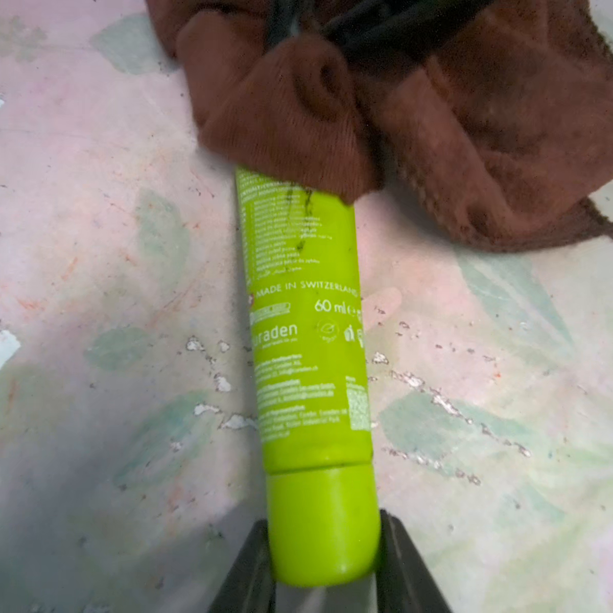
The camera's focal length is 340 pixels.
### Figure out whether the brown cloth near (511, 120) lies left or right of the hand.
Right.

### How much do the fingers need to go left or right to get in line with the lime-green toothpaste tube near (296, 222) (centimetres)?
0.9 cm to the left.

### Along the tool's pointing axis, how far past the tip is the lime-green toothpaste tube (centimetres)?
3.8 cm.

### How deep is the brown cloth relative to the fingertips, in the gripper's pointing direction (centimetres)?
7.8 cm.

### What is the vertical displacement of the brown cloth from the gripper axis in the gripper frame (centimetres)?
9.3 cm up.

